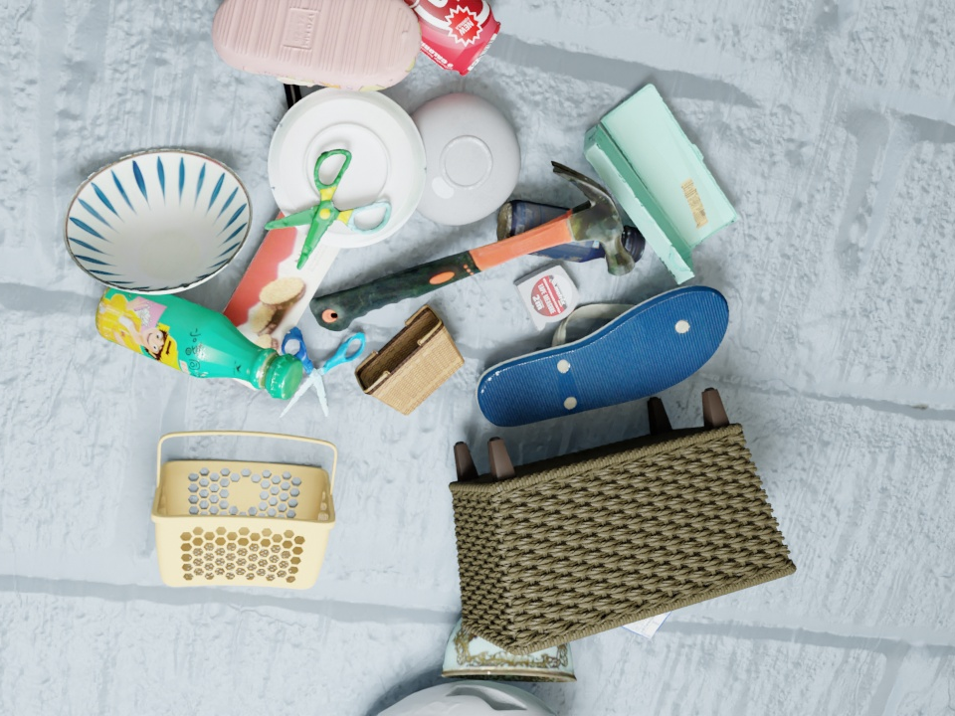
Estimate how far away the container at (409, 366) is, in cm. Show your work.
Opposite edges: (364, 393), (443, 323)
Real size across the line of sight ≈ 11.5 cm
Size in pixels = √((443 - 364)² + (393 - 323)²) = 106 px
Focal length ≈ 910 px
Depth = focal length · real size / size in pixels = 910 · 11.5 / 106 = 98.7 cm
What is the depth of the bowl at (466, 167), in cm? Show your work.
Opposite edges: (461, 92), (461, 225)
Real size across the line of sight ≈ 13.6 cm
Size in pixels = 225 - 92 = 133 px
Depth = focal length · real size / size in pixels = 910 · 13.6 / 133 = 93.1 cm
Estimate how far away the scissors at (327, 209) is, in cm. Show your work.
Opposite edges: (297, 268), (385, 200)
Real size across the line of sight ≈ 10.9 cm
Size in pixels = √((385 - 297)² + (268 - 200)²) = 111 px
Depth = focal length · real size / size in pixels = 910 · 10.9 / 111 = 89.4 cm
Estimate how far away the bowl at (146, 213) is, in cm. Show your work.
Opposite edges: (65, 221), (252, 221)
Real size across the line of sight ≈ 18.3 cm
Size in pixels = 252 - 65 = 187 px
Depth = focal length · real size / size in pixels = 910 · 18.3 / 187 = 89.1 cm
